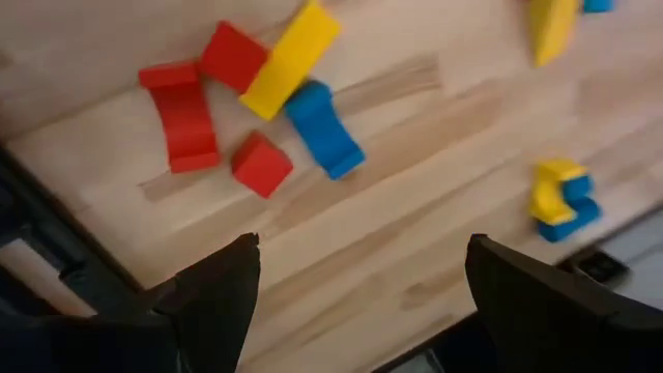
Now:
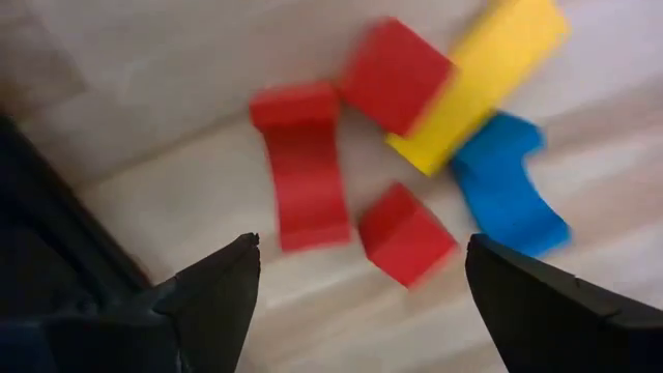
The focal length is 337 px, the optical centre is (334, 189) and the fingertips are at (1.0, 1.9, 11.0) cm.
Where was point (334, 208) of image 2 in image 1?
[207, 142]
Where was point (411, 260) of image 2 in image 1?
[264, 178]
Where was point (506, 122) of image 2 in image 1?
[315, 87]
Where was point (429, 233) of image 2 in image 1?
[278, 162]
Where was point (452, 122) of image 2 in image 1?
[279, 86]
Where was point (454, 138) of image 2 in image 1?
[283, 97]
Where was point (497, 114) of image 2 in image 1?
[312, 82]
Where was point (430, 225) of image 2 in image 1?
[279, 157]
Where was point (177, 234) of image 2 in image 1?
[92, 175]
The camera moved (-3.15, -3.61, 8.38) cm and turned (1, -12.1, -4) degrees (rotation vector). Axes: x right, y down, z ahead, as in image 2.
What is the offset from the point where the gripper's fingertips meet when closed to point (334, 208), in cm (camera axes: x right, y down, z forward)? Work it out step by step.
Match in image 1: (207, 142)
Lens distortion: small
Without the rotation = (207, 142) rotated by (-1, 12.1, 4) degrees = (287, 144)
Disparity in y = 144 - 208 = -64 px
Pixels from centre = 144 - 189 = -45 px
Depth = (focal length * move down - pixels from centre * move ahead) / disparity = (337 * (-3.61) - (-45) * 8.38) / (-64) = (-1216.57 - (-377.1)) / (-64) = -839.47 / (-64) = 13.1 cm
Right of the camera = (x - centre x) * depth / focal length = (334 - 334) * 13.1 / 337 = 0.0 cm
Down from the camera = (y - centre y) * depth / focal length = (208 - 189) * 13.1 / 337 = 0.7 cm
Offset = (right, down, depth) - fingertips = (0.0, 0.7, 13.1) - (1.0, 1.9, 11.0) = (-1.0, -1.2, 2.1) cm
Would the fingertips close on that exact spot? no
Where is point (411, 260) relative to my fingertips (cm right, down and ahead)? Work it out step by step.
Match in image 1: (264, 178)
Lens distortion: small
Without the rotation = (264, 178) rotated by (-1, 12.1, 4) degrees = (337, 182)
Disparity in y = 182 - 260 = -78 px
Pixels from centre = 182 - 189 = -7 px
Depth = (focal length * move down - pixels from centre * move ahead) / disparity = (337 * (-3.61) - (-7) * 8.38) / (-78) = (-1216.57 - (-58.66)) / (-78) = -1157.91 / (-78) = 14.8 cm
Right of the camera = (x - centre x) * depth / focal length = (411 - 334) * 14.8 / 337 = 3.4 cm
Down from the camera = (y - centre y) * depth / focal length = (260 - 189) * 14.8 / 337 = 3.1 cm
Offset = (right, down, depth) - fingertips = (3.4, 3.1, 14.8) - (1.0, 1.9, 11.0) = (2.4, 1.2, 3.8) cm
Would the fingertips close on that exact spot? no
